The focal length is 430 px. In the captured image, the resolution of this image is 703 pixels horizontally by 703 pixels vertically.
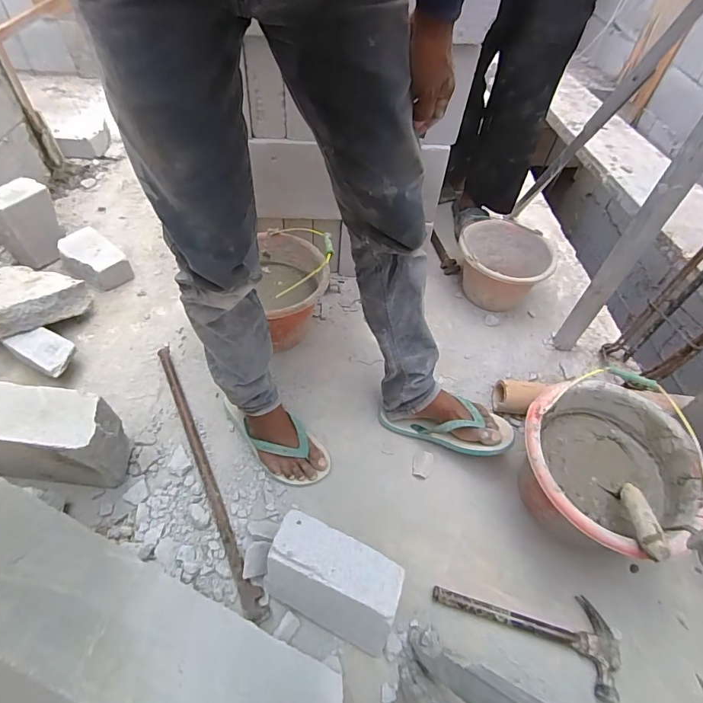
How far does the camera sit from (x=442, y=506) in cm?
84.1

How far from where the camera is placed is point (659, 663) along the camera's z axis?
718mm

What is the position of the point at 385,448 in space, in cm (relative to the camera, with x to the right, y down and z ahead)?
(6.8, 19.7, 90.5)

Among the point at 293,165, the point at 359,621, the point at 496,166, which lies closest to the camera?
the point at 359,621

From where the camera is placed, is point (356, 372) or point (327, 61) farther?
point (356, 372)

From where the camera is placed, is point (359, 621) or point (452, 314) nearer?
point (359, 621)

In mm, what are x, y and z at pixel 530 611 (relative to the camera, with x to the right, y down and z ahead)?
(287, 413, 736)

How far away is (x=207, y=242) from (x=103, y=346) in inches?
25.75

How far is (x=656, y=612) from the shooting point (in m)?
0.753

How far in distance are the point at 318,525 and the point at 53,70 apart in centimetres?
168.2

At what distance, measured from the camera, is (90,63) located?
138.6 centimetres

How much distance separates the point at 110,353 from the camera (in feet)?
3.237

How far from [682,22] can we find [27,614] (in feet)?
4.184

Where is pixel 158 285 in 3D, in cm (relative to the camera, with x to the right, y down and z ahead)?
(-52.0, -18.2, 111.8)

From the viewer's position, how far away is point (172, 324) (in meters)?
1.049

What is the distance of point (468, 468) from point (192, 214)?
0.706 m

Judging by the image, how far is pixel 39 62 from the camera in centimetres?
129.0

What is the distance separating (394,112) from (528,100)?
27.98 inches

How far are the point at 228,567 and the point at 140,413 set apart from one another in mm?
372

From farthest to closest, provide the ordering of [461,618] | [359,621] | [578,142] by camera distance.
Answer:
[578,142]
[461,618]
[359,621]

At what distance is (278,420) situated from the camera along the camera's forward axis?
33.68 inches

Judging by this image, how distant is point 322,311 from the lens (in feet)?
3.638

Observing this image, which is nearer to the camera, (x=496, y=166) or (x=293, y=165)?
(x=293, y=165)
